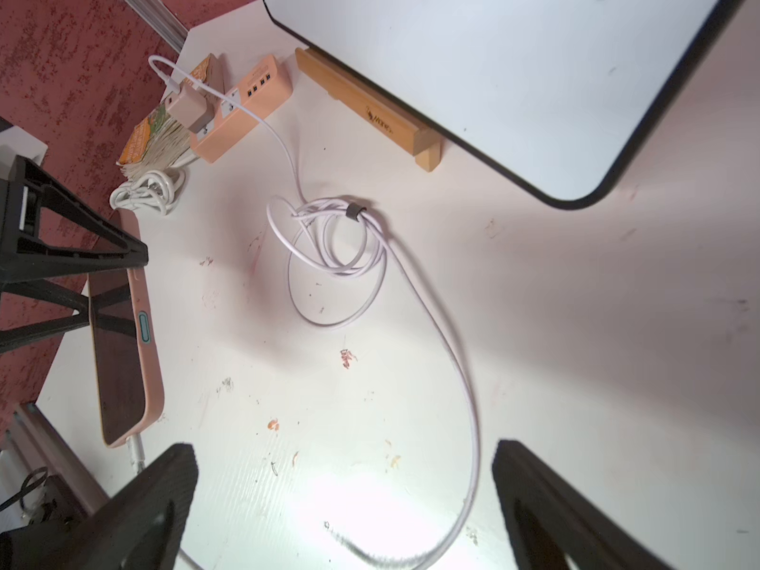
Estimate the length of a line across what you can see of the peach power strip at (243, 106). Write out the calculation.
Real span ≈ 16.3 cm
Edges: (195, 153), (284, 69)
Span in the image = √((284 − 195)² + (153 − 69)²) = 122 px
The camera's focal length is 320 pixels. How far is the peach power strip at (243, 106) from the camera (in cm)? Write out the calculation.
Depth = focal length × real span ÷ span in the image = 320 × 16.3 ÷ 122 = 42.8 cm
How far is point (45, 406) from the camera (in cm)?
50.9
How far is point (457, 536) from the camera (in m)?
0.204
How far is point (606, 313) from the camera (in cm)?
19.8
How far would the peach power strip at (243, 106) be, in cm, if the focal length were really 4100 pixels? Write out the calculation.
Depth = focal length × real span ÷ span in the image = 4100 × 16.3 ÷ 122 = 547.8 cm
